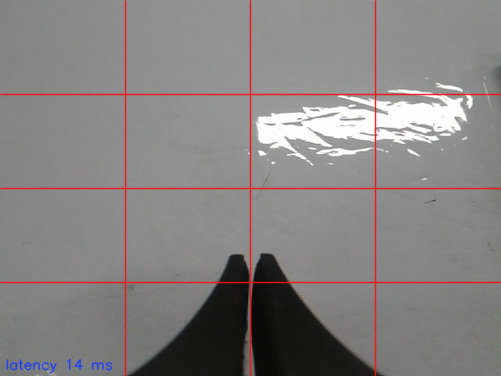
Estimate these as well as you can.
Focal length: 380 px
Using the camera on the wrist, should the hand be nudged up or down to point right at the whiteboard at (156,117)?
up

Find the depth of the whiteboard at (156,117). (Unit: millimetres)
about 234 mm

